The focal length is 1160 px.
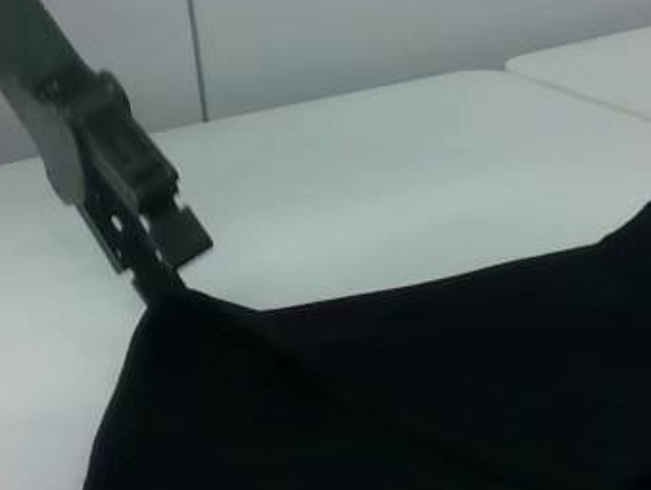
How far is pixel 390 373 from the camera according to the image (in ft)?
1.409

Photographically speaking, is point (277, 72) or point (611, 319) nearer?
point (611, 319)

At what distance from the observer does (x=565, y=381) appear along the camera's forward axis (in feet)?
1.371

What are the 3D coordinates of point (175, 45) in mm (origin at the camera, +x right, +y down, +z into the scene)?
(-104, -139, 805)

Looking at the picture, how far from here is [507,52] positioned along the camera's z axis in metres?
0.903

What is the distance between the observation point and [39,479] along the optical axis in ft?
1.292

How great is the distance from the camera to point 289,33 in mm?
832

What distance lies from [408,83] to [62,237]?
1.035 ft

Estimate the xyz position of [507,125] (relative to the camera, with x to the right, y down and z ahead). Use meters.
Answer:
(0.110, -0.072, 0.710)

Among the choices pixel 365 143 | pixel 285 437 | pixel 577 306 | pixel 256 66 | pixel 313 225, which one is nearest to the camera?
pixel 285 437

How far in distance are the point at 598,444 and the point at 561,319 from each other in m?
0.085

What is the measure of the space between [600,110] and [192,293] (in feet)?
1.149

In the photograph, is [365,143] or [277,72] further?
[277,72]

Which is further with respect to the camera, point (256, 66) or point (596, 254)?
point (256, 66)

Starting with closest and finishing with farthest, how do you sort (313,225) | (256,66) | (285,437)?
1. (285,437)
2. (313,225)
3. (256,66)

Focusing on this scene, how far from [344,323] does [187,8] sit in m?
0.400

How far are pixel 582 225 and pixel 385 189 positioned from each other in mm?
117

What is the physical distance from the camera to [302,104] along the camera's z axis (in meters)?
0.800

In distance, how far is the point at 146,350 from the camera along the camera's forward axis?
1.503ft

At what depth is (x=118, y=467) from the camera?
38.8 cm

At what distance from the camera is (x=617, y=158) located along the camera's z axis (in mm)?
638

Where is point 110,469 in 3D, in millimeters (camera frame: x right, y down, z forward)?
(-72, 75, 388)

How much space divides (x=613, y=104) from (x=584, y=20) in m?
0.206
